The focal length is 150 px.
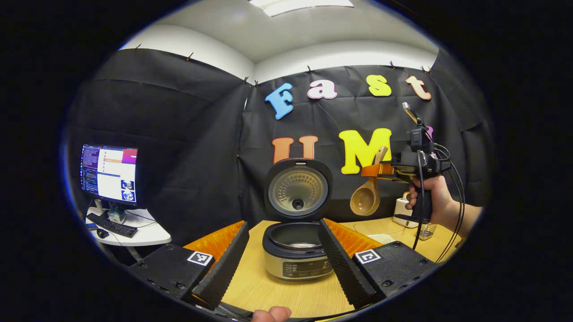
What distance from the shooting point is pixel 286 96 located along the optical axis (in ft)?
3.336

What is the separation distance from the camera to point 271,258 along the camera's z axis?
25.1cm

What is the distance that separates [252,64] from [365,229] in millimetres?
2678

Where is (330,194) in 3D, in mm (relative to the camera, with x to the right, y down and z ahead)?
(145, 117, 433)

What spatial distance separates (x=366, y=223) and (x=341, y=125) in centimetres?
68.1

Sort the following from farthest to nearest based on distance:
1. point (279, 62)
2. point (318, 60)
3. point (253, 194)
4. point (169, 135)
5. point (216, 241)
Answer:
point (279, 62)
point (318, 60)
point (253, 194)
point (169, 135)
point (216, 241)

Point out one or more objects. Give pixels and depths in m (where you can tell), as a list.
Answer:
- black keyboard [112, 225]
- bench [286, 291]
- small side table [149, 234]
- open rice cooker [296, 251]: 0.262 m
- bright monitor [110, 174]
- wooden spoon [365, 197]

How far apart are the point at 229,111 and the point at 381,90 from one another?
1153 millimetres

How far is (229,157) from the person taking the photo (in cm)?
99.2

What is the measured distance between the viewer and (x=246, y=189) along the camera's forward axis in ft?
3.215

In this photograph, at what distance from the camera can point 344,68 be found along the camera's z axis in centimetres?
81.9

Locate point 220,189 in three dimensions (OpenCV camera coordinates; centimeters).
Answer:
(-45.6, 21.1, 90.5)

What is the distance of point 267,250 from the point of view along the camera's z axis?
0.270m

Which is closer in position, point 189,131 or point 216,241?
point 216,241

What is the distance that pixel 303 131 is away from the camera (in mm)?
904

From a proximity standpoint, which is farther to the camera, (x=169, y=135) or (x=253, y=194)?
(x=253, y=194)

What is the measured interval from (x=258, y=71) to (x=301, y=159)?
2.088m

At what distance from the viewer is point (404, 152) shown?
597 millimetres
